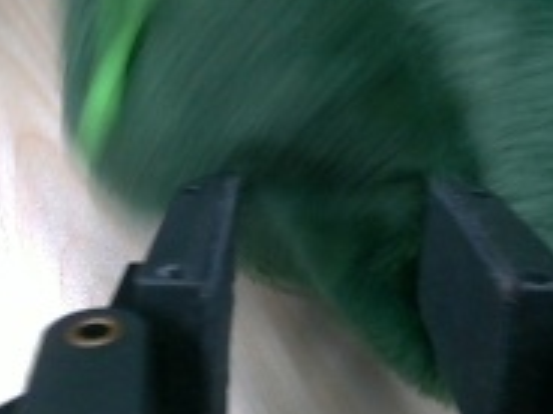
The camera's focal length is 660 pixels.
In this picture, how far from the camera is the spot at pixel x=136, y=241?
(A) 15.8cm
(B) 4.6cm
(C) 8.5cm
(D) 2.5cm
Answer:
A
Is the spot at pixel x=317, y=181 nearer the camera than the spot at pixel x=10, y=364, or is it the reverse?
(A) the spot at pixel x=10, y=364
(B) the spot at pixel x=317, y=181
Answer:
B
How far back from the lens is the spot at pixel x=362, y=301?
(A) 4.9cm
(B) 10.2cm
Answer:
B
Guess how far the spot at pixel x=524, y=43 is from the lens.
(A) 5.4cm
(B) 11.0cm
Answer:
B
What's the camera depth reading for the spot at pixel x=452, y=298?
(A) 8.4cm
(B) 5.2cm
Answer:
A
Tell me how far into the scene the spot at pixel x=250, y=193 sits, measured from the camera.
(A) 10.3cm
(B) 5.8cm
Answer:
A
Calculate the distance from the spot at pixel x=136, y=241 to the spot at pixel x=317, y=181.
(A) 7.1cm
(B) 15.2cm
Answer:
A
